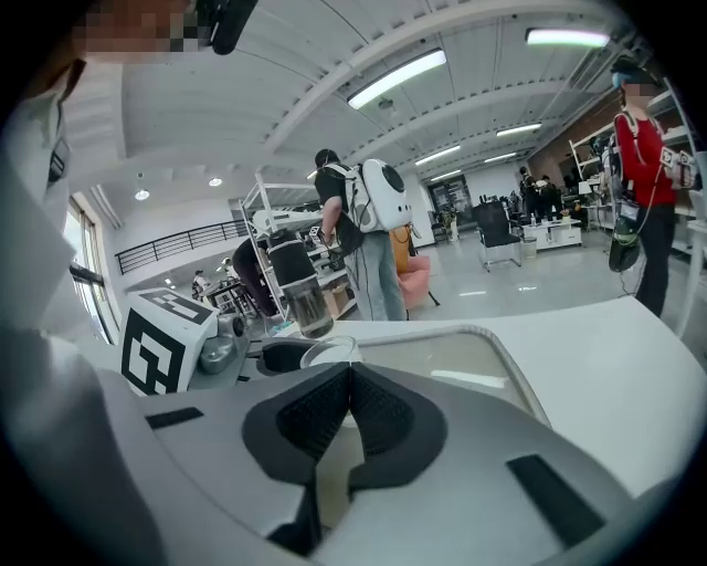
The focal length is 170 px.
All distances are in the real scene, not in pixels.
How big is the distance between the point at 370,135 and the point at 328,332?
3882 millimetres

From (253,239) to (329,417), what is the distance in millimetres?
2331

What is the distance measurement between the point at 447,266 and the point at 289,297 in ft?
10.59

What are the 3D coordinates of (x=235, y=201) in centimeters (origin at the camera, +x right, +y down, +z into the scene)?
(-584.3, -396.6, 687.9)

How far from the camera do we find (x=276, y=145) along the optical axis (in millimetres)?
1916

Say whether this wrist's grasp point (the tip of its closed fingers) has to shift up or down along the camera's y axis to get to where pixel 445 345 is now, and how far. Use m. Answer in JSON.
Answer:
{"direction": "down", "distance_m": 0.041}

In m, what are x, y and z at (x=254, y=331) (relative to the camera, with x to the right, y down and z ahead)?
(-1.497, 0.767, 2.279)

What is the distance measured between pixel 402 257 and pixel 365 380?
161.7cm

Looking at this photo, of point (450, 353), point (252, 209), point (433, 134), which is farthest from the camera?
point (433, 134)

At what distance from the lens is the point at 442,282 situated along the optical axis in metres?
2.35

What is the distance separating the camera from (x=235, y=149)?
5.651ft

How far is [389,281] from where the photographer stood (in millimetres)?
1105

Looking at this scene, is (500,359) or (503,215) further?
(503,215)

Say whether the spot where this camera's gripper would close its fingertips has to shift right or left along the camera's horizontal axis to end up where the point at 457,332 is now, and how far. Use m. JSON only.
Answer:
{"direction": "right", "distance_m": 0.171}

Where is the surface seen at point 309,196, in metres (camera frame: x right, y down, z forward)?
(-0.646, -1.282, 2.321)

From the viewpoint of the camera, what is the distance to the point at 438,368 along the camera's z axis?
183 millimetres

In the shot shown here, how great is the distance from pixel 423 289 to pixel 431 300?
1.569 feet

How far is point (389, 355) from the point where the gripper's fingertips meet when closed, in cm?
16.3

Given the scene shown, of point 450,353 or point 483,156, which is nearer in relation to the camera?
point 450,353

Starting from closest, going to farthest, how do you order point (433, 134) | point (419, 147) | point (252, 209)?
point (252, 209) < point (433, 134) < point (419, 147)

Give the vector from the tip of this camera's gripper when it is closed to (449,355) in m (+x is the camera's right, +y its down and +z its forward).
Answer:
(0.137, 0.048, 0.089)

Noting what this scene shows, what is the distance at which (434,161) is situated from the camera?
457.1 centimetres

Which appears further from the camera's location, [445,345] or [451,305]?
[451,305]

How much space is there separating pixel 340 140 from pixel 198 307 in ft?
12.32

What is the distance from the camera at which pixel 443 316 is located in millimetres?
1544

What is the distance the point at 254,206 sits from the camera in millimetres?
1877

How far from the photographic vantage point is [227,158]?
176.7 cm
